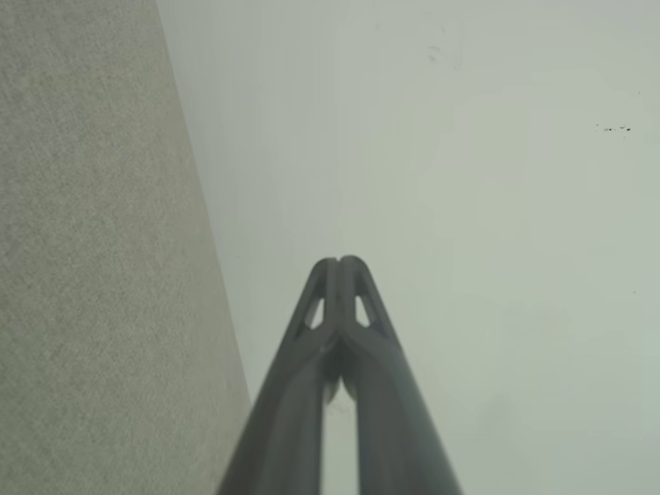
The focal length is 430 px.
depth of the spot at <619, 273>: 65 centimetres
the spot at <114, 326> distance from lens: 24 centimetres
the spot at <495, 368> or the spot at <320, 104> farther away: the spot at <495, 368>
the spot at <396, 142> z-depth: 56 centimetres
Euclidean the spot at <114, 326>–the spot at <495, 368>: 74 centimetres
farther of the spot at <423, 158> and the spot at <390, 262>: the spot at <390, 262>
